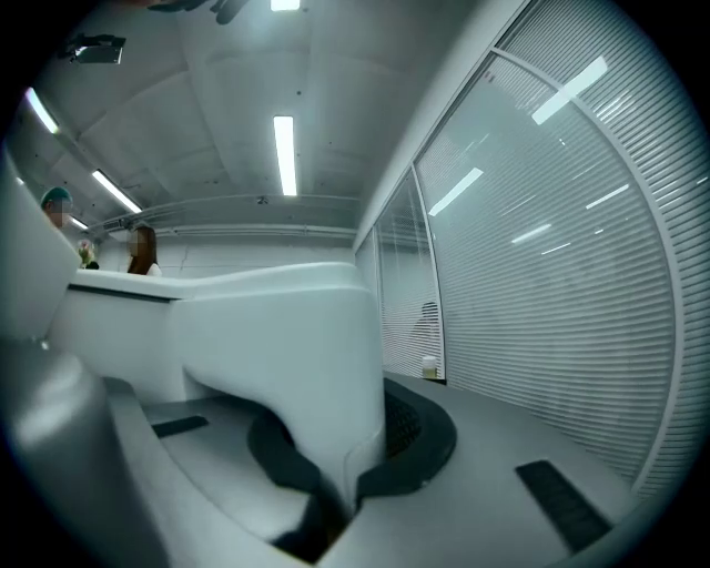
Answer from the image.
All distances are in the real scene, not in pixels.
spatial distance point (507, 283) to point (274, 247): 3.62 meters.
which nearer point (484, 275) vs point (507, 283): Point (507, 283).
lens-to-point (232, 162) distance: 2.16 meters.
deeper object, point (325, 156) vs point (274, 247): Point (274, 247).
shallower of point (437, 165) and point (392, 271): Point (437, 165).
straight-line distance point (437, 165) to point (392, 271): 1.06 meters.
